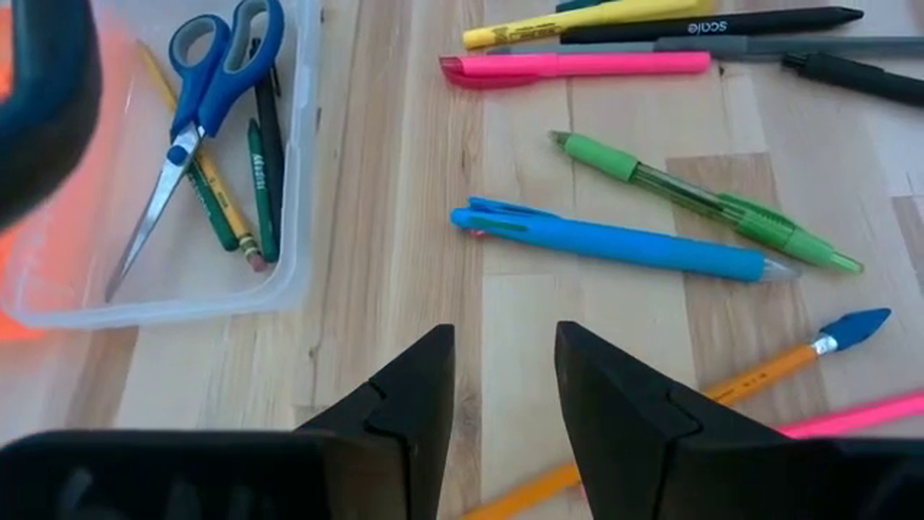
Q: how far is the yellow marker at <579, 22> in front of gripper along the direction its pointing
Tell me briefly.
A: 18.7 cm.
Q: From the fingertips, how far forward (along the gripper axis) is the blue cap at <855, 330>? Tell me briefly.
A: 6.5 cm ahead.
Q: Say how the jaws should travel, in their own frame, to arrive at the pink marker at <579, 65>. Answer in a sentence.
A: Move 4.9 cm right, 7.1 cm up and 16.7 cm forward.
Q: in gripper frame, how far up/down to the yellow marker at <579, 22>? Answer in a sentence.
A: Move 9.4 cm up.
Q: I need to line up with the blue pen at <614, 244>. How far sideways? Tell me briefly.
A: Roughly 5.4 cm right.
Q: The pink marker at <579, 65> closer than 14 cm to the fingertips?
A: No
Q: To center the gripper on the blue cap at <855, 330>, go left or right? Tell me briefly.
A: Easy: right.
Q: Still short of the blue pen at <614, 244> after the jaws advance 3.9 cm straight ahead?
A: Yes
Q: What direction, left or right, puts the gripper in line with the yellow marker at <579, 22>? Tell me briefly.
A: right
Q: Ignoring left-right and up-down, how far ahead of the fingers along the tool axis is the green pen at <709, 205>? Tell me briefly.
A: Approx. 10.7 cm.
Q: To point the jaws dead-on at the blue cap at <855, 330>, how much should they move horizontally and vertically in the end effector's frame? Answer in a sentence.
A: The sideways and vertical offset from the gripper's axis to the blue cap at <855, 330> is 14.2 cm right and 3.0 cm down.
